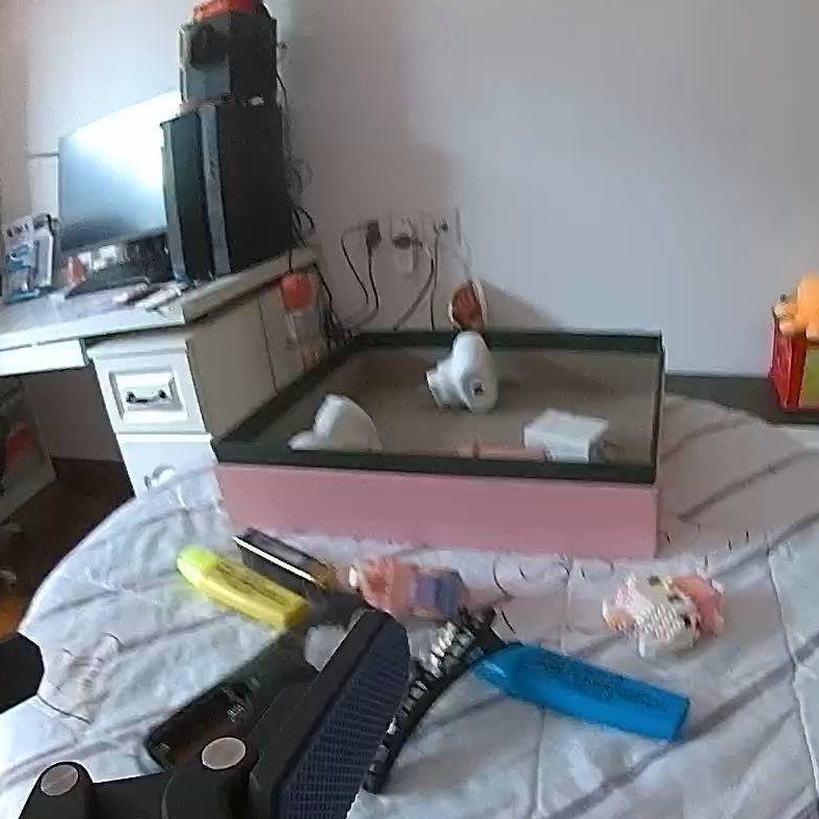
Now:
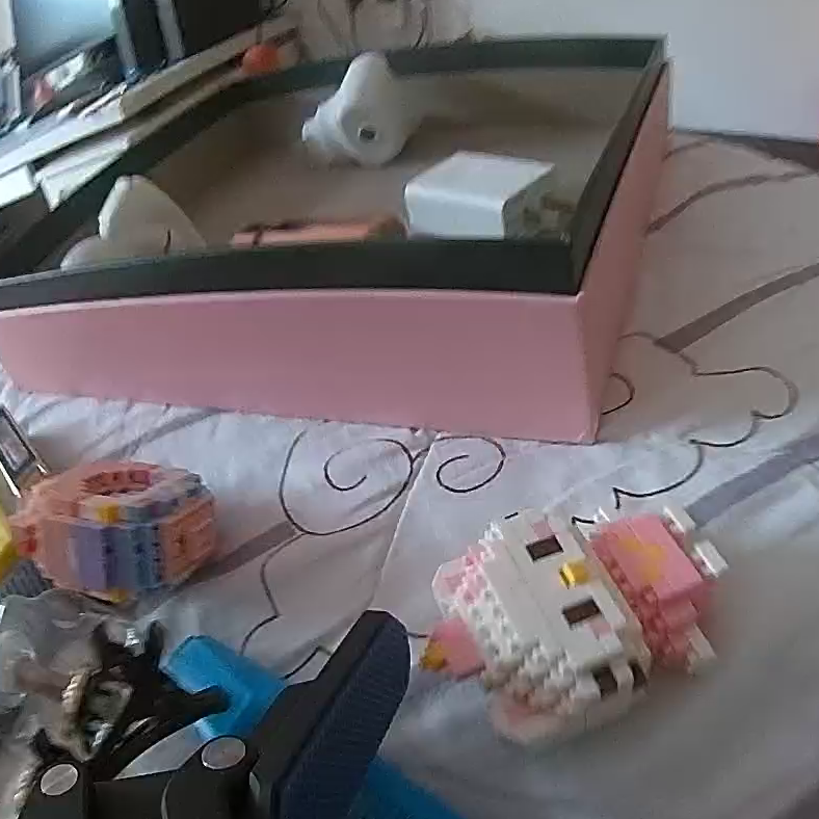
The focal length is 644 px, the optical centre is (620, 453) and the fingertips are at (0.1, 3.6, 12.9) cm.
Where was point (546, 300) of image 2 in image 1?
[639, 488]
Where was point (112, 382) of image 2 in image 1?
[341, 524]
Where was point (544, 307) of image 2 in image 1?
[637, 491]
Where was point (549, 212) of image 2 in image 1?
[607, 449]
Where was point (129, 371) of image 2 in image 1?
[358, 517]
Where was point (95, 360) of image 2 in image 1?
[330, 507]
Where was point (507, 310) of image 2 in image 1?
[615, 493]
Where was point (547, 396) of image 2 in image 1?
[635, 535]
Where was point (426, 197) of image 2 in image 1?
[539, 437]
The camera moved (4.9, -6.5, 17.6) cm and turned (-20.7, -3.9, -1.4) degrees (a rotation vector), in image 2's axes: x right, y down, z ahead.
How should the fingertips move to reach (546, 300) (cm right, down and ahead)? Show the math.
Match in image 1: (639, 488)
Lens distortion: small
Without the rotation = (639, 488) rotated by (20.7, 3.9, 1.4) degrees = (688, 249)
Disparity in x = 688 - 546 = 142 px
Pixels from centre = 688 - 620 = 68 px
Depth = (focal length * move right - pixels from centre * move ahead) / disparity = (644 * 4.9 - 68 * 17.6) / 142 = (3155.6 - 1196.8) / 142 = 1958.8 / 142 = 13.8 cm
Right of the camera = (x - centre x) * depth / focal length = (546 - 620) * 13.8 / 644 = -1.6 cm
Down from the camera = (y - centre y) * depth / focal length = (300 - 453) * 13.8 / 644 = -3.3 cm
From the fingertips = (right, down, depth) - fingertips = (-1.6, -3.3, 13.8) - (0.1, 3.6, 12.9) = (-1.7, -6.9, 0.9) cm
Between the fingers? no
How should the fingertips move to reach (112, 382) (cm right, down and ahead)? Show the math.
Match in image 1: (341, 524)
Lens distortion: too large to triangulate
Depth by eye: about 17.9 cm
Right of the camera: about -18.5 cm
Down from the camera: about -2.6 cm
From the fingertips = (right, down, depth) - fingertips = (-18.5, -2.6, 17.9) - (0.1, 3.6, 12.9) = (-18.6, -6.2, 5.0) cm
Between the fingers? no
